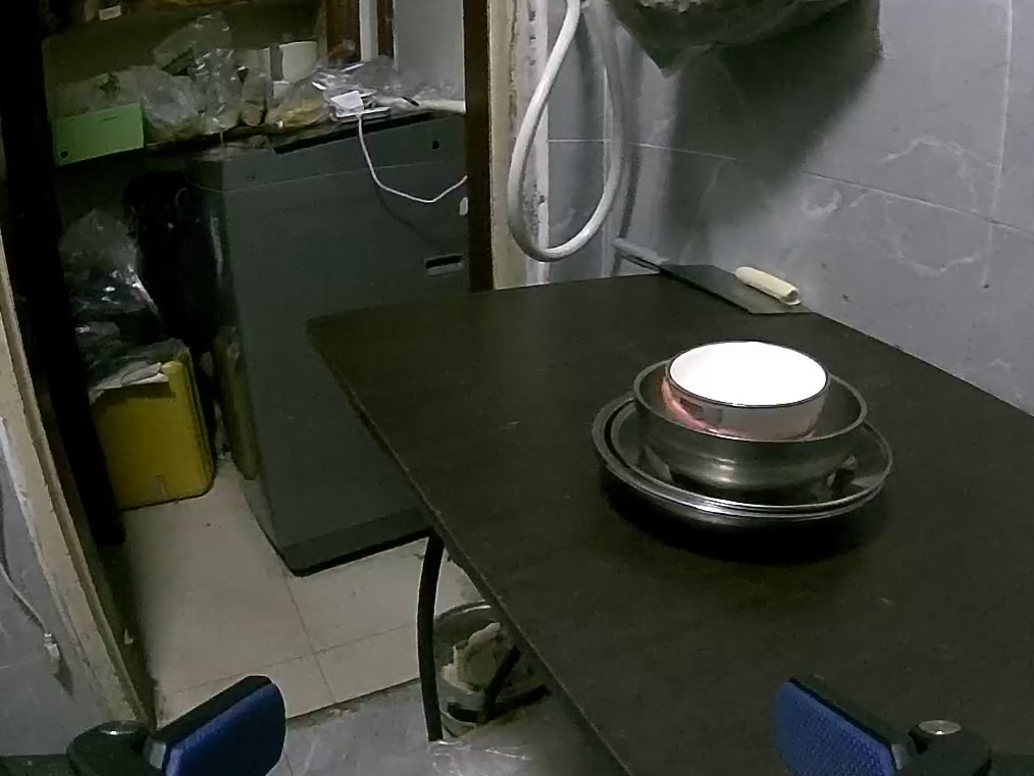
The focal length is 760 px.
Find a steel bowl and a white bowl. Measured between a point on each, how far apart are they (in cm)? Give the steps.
Steel bowl: pixel (716, 462), depth ≈ 36.2 cm
White bowl: pixel (744, 389), depth ≈ 37.3 cm
Gap across the image ≈ 4.2 cm
Depth gap = 37.3 − 36.2 = 1.1 cm
Total distance = √(gap across the image² + depth gap²) = √(4.2² + 1.1²) = 4.3 cm
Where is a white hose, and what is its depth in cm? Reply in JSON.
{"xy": [603, 38], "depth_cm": 88.5}
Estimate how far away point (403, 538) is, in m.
1.69
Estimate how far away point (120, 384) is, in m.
1.60
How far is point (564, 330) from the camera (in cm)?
66.7
